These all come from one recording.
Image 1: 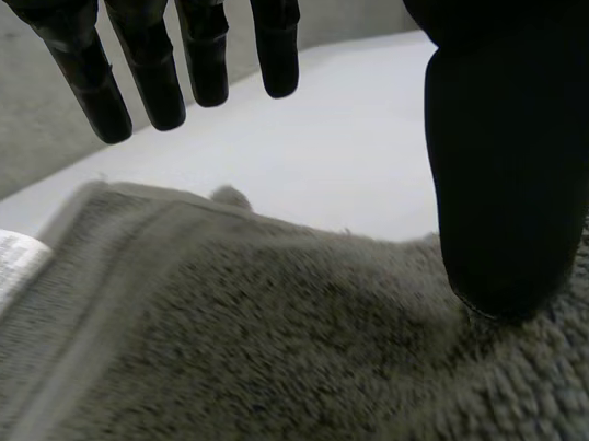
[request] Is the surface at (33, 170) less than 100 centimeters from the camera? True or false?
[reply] True.
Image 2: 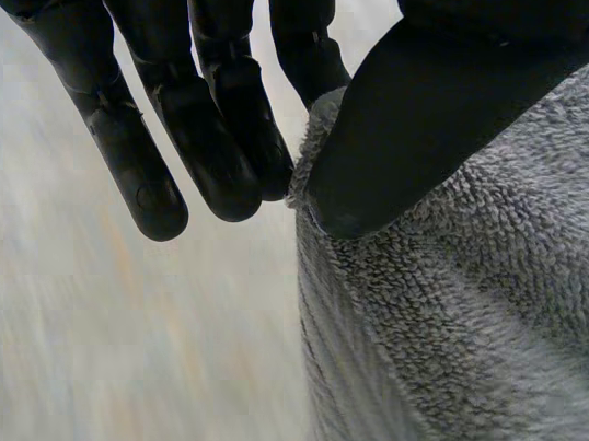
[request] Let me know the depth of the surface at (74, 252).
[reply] 55.2 centimeters.
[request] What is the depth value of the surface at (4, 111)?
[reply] Depth: 62.5 centimeters.
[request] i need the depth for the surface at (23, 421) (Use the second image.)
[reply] 48.2 centimeters, roughly.
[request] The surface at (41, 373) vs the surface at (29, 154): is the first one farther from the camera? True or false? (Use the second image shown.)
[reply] False.
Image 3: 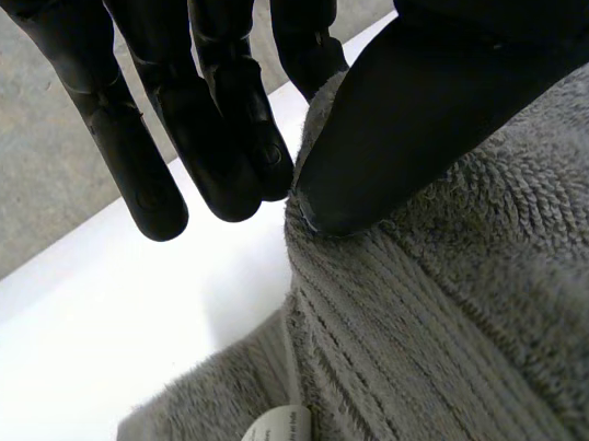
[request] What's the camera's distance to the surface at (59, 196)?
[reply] About 52.7 centimeters.
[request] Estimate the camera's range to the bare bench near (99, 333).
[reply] Maybe 30.5 centimeters.
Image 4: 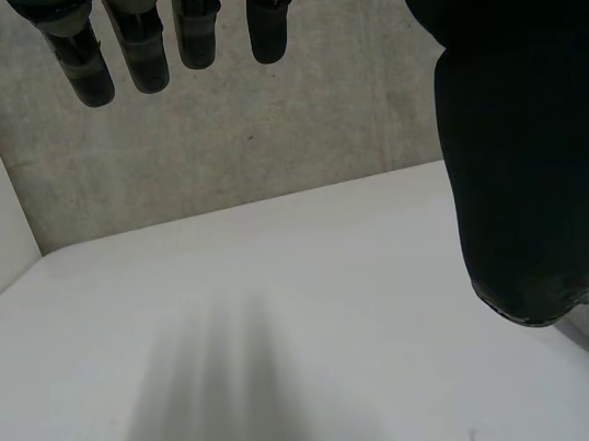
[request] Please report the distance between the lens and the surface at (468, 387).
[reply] About 24.3 centimeters from the camera.
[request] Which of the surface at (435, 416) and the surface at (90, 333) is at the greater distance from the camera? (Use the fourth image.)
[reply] My answer is the surface at (90, 333).
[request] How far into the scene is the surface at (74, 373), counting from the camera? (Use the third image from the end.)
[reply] I'd say 50.0 centimeters.
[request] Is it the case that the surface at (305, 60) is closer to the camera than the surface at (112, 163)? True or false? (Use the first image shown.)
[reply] False.
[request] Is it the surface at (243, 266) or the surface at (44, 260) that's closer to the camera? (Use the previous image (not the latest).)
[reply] It looks like the surface at (243, 266) is nearer.
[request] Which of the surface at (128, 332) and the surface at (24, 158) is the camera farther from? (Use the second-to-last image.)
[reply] The surface at (24, 158) is the farther one.
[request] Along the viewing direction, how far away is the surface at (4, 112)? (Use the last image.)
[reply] Approximately 60.0 centimeters.
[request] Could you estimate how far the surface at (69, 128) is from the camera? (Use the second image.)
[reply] 61.5 centimeters.
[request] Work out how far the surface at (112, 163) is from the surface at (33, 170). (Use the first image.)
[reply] About 10.8 centimeters apart.
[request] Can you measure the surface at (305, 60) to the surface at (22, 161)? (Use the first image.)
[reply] Somewhere around 48.4 centimeters.
